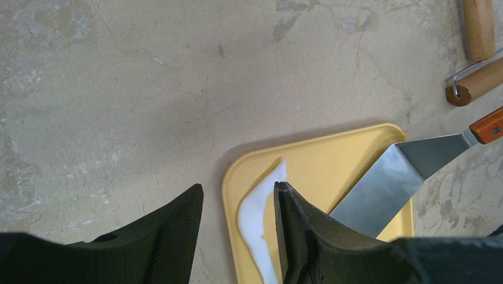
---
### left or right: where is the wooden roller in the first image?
right

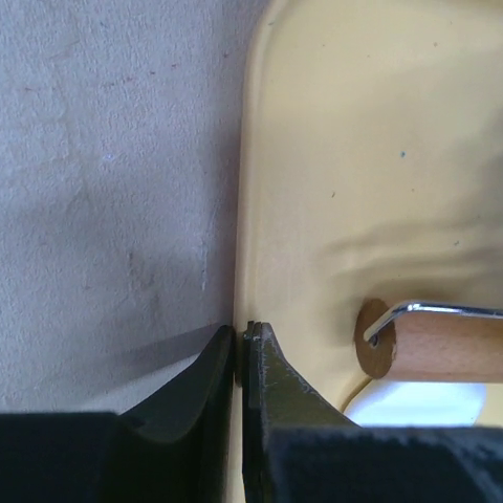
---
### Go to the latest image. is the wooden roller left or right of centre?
right

